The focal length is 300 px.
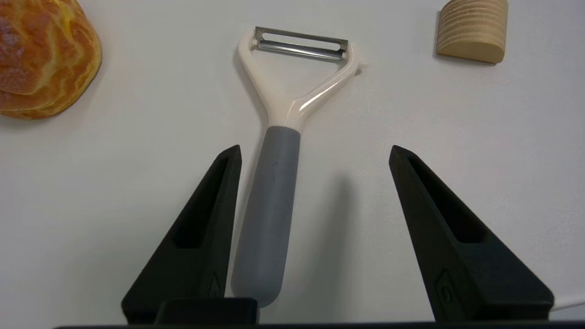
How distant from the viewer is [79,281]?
0.491 ft

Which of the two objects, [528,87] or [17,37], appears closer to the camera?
[17,37]

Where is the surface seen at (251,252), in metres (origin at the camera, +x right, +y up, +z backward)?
(-0.020, -0.037, -0.132)

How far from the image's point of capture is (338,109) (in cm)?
16.6

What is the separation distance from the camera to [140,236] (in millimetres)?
154

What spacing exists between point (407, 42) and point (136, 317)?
0.599 feet

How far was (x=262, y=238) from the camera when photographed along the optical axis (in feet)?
0.437

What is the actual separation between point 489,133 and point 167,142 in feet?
0.587

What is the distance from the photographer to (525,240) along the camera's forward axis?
0.154 m

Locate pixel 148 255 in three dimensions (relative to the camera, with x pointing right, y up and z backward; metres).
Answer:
(-0.077, -0.045, -0.152)

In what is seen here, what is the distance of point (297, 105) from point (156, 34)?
0.096 m

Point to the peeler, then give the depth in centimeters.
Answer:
[274, 183], 13.9 centimeters

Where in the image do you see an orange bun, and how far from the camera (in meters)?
[46, 59], 0.137 meters

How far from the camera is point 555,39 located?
173mm

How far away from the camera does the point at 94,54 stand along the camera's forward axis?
0.161 meters

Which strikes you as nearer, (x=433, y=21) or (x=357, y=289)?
(x=357, y=289)

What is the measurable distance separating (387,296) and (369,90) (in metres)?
0.111

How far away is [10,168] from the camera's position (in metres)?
0.159
